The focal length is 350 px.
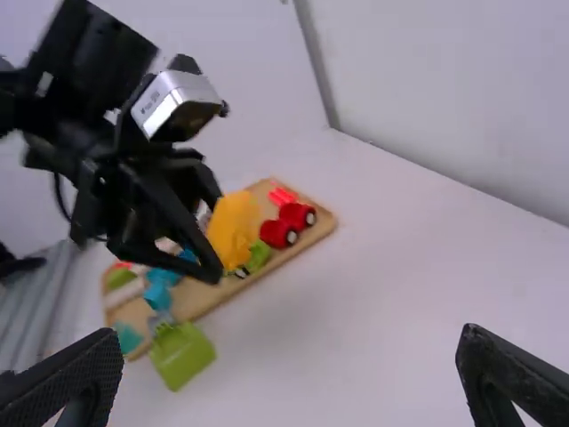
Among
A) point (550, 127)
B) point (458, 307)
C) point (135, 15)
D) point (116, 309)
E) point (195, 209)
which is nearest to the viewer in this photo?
point (195, 209)

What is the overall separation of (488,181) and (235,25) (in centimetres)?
56.8

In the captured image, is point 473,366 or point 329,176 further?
point 329,176

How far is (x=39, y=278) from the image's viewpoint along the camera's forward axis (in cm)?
65.4

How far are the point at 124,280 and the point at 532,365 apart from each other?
619 mm

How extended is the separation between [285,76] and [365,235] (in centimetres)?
47.3

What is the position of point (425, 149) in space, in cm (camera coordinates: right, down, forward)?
(24.9, -12.2, 61.8)

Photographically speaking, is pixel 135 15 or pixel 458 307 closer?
pixel 458 307

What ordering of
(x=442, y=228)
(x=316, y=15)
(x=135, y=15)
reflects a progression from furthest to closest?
(x=316, y=15) > (x=135, y=15) > (x=442, y=228)

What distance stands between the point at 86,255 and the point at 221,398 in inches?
21.43

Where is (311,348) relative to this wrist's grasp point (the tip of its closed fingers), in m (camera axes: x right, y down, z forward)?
(0.028, 0.108, 0.286)

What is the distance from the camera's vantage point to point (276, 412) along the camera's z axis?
1.096 feet

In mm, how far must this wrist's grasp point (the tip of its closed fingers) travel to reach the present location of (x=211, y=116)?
174

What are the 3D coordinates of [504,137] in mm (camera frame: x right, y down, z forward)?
(289, -106, 456)

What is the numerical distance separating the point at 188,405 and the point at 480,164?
1.655 feet

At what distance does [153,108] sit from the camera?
0.205 meters

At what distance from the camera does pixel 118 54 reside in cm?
24.5

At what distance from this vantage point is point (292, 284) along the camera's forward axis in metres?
0.473

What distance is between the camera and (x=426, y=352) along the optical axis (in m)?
0.334

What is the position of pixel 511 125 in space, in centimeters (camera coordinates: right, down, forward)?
(28.7, -11.7, 43.9)

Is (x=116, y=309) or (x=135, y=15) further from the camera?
(x=135, y=15)

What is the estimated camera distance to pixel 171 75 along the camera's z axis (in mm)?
198

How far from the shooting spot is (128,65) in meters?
0.251

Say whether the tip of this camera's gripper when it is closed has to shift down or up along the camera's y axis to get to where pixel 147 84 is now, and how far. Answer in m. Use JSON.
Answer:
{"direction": "up", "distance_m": 0.113}

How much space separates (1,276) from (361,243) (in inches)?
28.27

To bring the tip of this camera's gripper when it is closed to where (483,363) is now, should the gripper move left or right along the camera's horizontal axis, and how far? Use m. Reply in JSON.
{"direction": "right", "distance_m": 0.046}

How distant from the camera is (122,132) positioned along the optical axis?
23.4 cm
